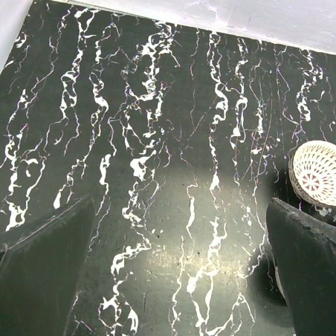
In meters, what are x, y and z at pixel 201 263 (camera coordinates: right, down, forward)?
(0.049, 0.137, 0.415)

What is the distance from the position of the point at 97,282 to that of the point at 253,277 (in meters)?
0.22

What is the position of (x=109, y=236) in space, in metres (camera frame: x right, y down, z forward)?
(-0.082, 0.097, 0.416)

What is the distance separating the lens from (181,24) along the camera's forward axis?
61.7 cm

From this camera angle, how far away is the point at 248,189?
47.3 cm

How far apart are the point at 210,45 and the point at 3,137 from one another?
42.6 cm

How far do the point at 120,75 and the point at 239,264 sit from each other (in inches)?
15.11

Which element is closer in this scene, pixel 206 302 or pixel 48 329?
pixel 48 329

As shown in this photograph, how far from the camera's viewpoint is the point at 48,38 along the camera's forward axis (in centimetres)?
55.4

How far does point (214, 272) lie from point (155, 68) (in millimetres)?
381

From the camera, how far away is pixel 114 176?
455mm

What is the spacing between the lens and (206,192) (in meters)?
0.46

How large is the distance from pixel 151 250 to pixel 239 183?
17.9 centimetres

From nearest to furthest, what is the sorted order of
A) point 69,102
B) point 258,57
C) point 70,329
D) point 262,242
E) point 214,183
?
point 70,329
point 262,242
point 214,183
point 69,102
point 258,57

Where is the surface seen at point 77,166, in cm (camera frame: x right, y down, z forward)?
(-13.9, -0.2, 45.4)

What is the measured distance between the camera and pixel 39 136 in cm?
46.8

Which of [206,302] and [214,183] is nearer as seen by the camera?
[206,302]

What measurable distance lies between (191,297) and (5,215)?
28.1 centimetres

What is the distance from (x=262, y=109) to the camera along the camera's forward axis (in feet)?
1.79

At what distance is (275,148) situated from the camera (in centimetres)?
51.3

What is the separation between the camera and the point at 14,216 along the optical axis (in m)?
0.41

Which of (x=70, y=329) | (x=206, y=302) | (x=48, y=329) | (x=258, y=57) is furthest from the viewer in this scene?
(x=258, y=57)

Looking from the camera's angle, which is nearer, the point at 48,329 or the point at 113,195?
the point at 48,329
